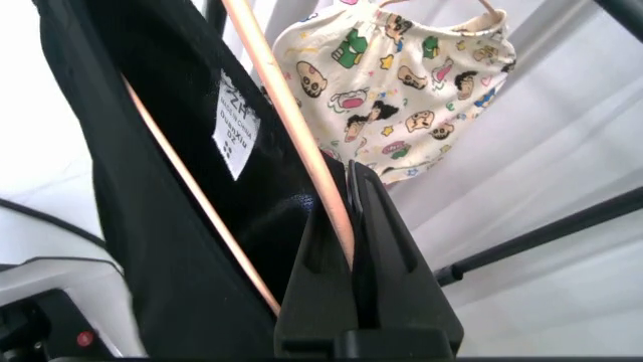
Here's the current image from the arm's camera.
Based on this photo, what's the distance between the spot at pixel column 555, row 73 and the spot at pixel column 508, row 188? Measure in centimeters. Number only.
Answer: 31.6
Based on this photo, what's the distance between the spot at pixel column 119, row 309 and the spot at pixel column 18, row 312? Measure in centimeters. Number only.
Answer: 19.5
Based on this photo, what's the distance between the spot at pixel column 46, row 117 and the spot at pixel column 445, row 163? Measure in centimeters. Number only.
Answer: 134.6
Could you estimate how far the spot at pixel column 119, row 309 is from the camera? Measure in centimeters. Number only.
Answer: 74.6
